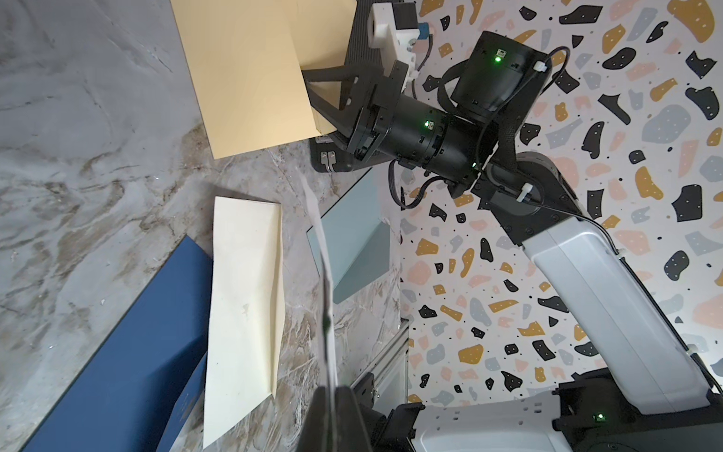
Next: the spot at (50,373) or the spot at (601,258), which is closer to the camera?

the spot at (50,373)

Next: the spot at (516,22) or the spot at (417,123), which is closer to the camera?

the spot at (417,123)

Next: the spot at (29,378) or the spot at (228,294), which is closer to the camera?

the spot at (29,378)

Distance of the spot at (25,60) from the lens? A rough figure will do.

172 millimetres

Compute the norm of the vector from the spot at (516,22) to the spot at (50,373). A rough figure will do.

793 millimetres

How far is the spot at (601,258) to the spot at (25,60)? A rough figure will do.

429 millimetres

